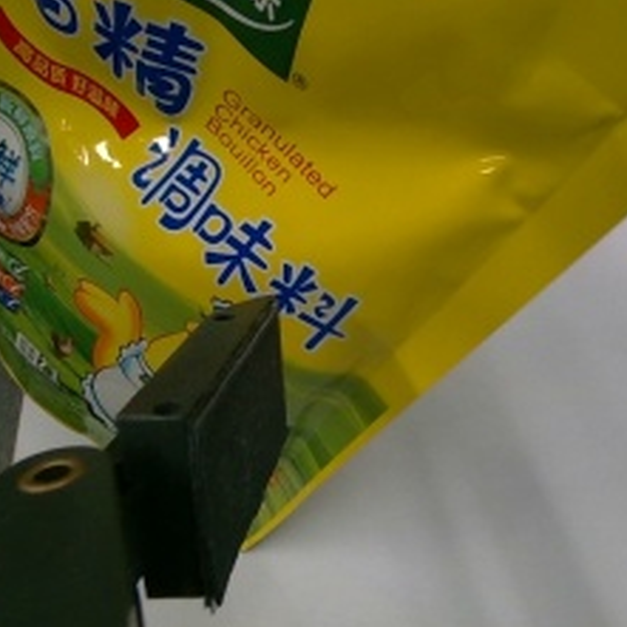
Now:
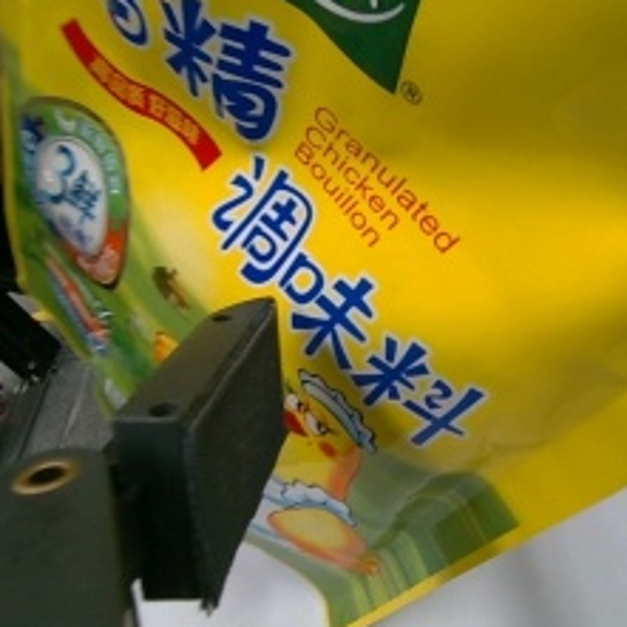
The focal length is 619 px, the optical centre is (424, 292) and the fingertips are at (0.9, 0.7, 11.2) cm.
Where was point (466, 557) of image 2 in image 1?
[349, 446]
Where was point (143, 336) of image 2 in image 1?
[63, 285]
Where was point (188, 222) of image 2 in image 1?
[109, 183]
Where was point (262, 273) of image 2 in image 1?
[178, 222]
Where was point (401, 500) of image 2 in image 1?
[297, 405]
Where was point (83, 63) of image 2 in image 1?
[6, 45]
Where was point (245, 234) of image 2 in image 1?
[162, 190]
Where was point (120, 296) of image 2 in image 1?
[40, 251]
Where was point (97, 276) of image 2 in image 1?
[16, 234]
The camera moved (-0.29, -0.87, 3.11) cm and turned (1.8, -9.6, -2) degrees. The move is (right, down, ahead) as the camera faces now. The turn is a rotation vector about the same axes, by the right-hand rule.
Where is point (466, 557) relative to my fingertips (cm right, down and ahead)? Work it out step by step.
Same point in image 1: (349, 446)
Lens distortion: small
With the camera's turn undone = (349, 446) rotated by (-1.8, 9.6, 2) degrees = (447, 465)
Parallax in y = 465 − 557 = -92 px
Pixels from centre = 465 − 292 = 173 px
Depth = (focal length × move down − pixels from centre × move ahead) / parallax = (619 × (-0.87) − 173 × 3.11) / (-92) = (-538.53 − 538.03) / (-92) = -1076.56 / (-92) = 11.7 cm
Right of the camera = (x − centre x) × depth / focal length = (466 − 424) × 11.7 / 619 = 0.8 cm
Down from the camera = (y − centre y) × depth / focal length = (557 − 292) × 11.7 / 619 = 5.0 cm
Offset = (right, down, depth) − fingertips = (0.8, 5.0, 11.7) − (0.9, 0.7, 11.2) = (-0.1, 4.3, 0.5) cm
Is that point where the fingertips would close? no
